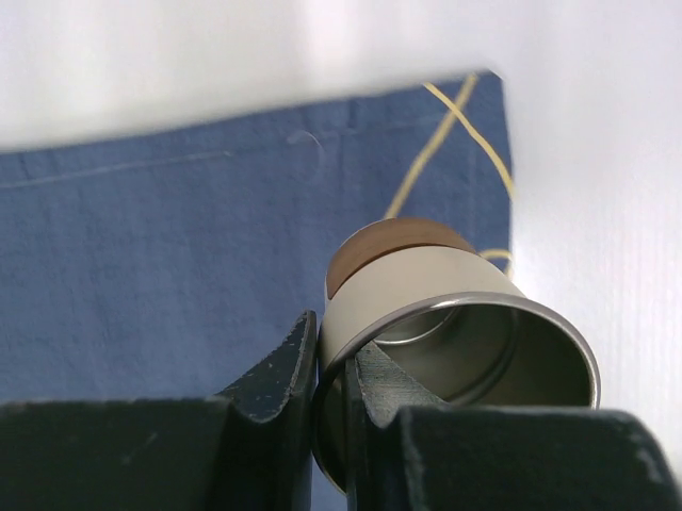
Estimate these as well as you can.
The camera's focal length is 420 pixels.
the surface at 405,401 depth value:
0.074 metres
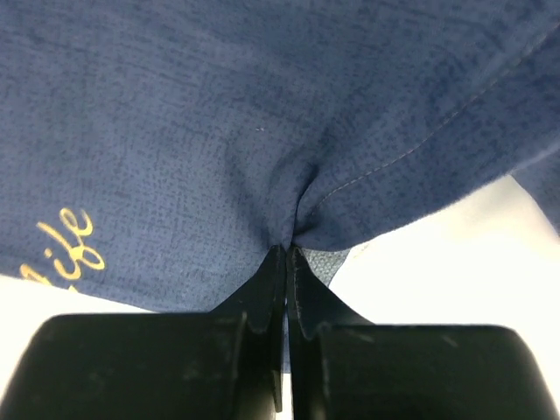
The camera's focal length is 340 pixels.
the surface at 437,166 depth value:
0.125 metres
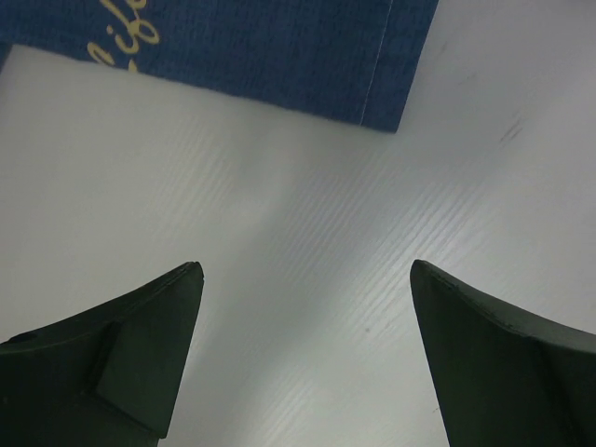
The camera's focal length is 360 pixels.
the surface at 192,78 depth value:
0.187 metres
